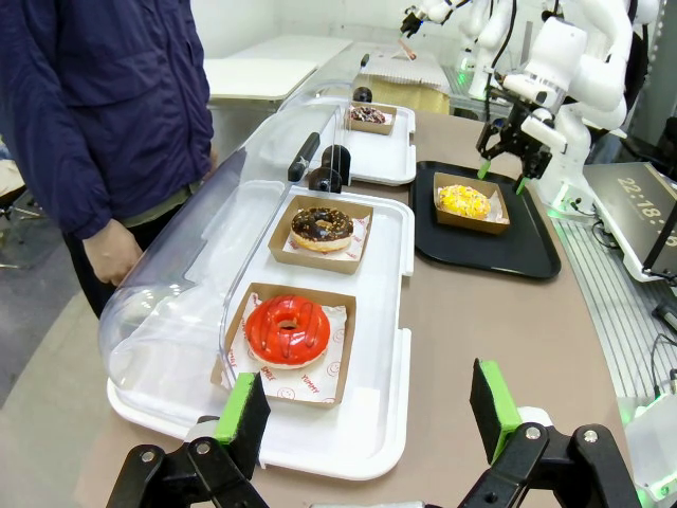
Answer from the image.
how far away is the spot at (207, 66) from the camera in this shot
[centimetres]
The camera is separated from the spot at (207, 66) by 150.5 cm.
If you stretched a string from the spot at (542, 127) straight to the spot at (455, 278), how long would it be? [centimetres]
As the crow flies, the spot at (542, 127) to the spot at (455, 278) is 27.5 cm.
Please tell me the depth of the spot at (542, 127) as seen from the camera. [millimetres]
The distance between the lens and the spot at (542, 127) is 512 mm.
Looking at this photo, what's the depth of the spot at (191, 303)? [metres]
The z-distance from the camera to the spot at (191, 303) is 0.246 m.
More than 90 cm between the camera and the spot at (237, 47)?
yes
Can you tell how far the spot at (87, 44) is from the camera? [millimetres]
The spot at (87, 44) lies at roughly 394 mm from the camera.
